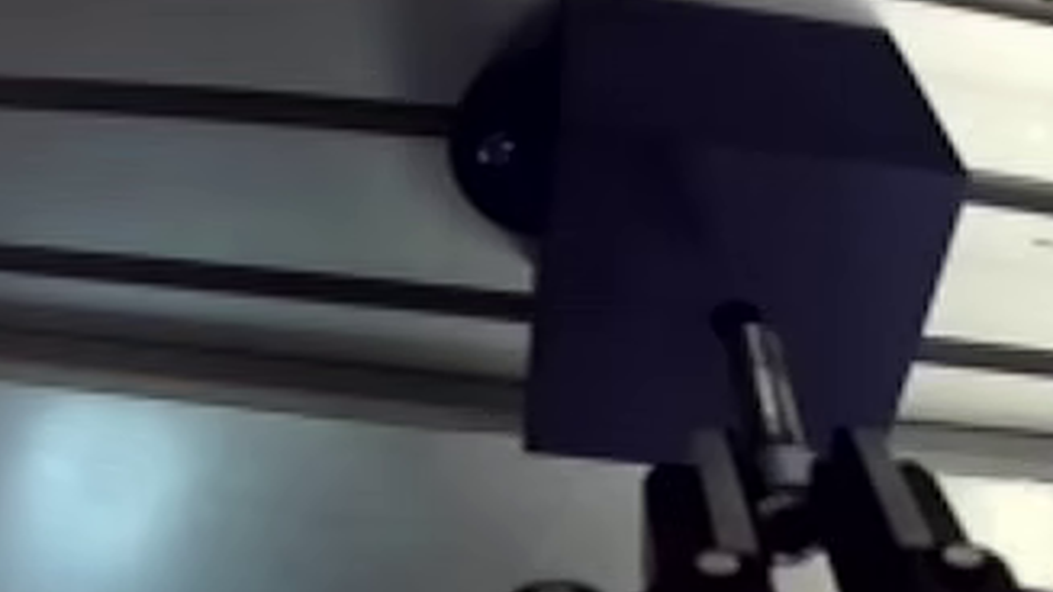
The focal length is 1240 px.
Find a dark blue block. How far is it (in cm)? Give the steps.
Position in the image: (758, 178)
Edge pixels: (547, 222), (946, 247)
Span in pixels = √((946 − 547)² + (247 − 222)²) = 400 px
Physical span ≈ 7.4 cm
Depth = focal length × physical span / span in pixels = 1240 × 7.4 / 400 = 22.9 cm
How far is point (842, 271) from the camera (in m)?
0.224
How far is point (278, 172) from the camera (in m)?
0.293
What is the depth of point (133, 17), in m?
0.268
